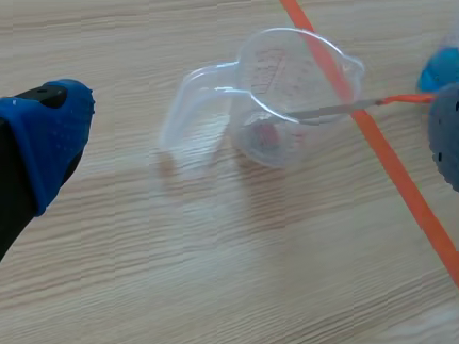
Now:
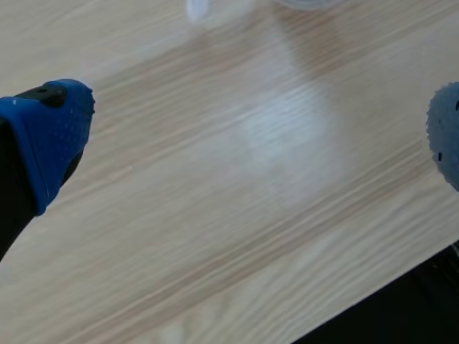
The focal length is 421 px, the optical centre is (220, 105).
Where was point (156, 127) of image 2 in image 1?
[104, 247]
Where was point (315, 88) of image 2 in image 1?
[254, 244]
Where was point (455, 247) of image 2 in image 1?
out of view
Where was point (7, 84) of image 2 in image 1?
out of view
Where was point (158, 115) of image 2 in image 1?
[109, 235]
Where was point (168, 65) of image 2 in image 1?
[130, 185]
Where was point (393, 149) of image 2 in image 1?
[306, 320]
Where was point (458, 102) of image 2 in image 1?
on the gripper
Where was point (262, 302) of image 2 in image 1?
out of view
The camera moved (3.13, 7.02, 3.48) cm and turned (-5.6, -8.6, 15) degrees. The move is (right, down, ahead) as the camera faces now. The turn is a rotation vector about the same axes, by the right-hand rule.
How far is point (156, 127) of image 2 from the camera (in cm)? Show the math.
Same point in image 1: (104, 247)
Lens distortion: small
Corrected for the turn = (104, 247) rotated by (5.6, 8.6, -15) degrees = (204, 216)
Disparity in y = 216 - 127 = 89 px
Pixels from centre = 216 - 105 = 111 px
Depth = (focal length * move down - pixels from centre * move ahead) / disparity = (421 * 7.02 - 111 * 3.48) / 89 = (2955.42 - 386.28) / 89 = 2569.14 / 89 = 28.9 cm
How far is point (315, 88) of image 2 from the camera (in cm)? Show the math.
Same point in image 1: (254, 244)
Lens distortion: small
Corrected for the turn = (254, 244) rotated by (5.6, 8.6, -15) degrees = (347, 182)
Disparity in y = 182 - 88 = 94 px
Pixels from centre = 182 - 105 = 77 px
Depth = (focal length * move down - pixels from centre * move ahead) / disparity = (421 * 7.02 - 77 * 3.48) / 94 = (2955.42 - 267.96) / 94 = 2687.46 / 94 = 28.6 cm
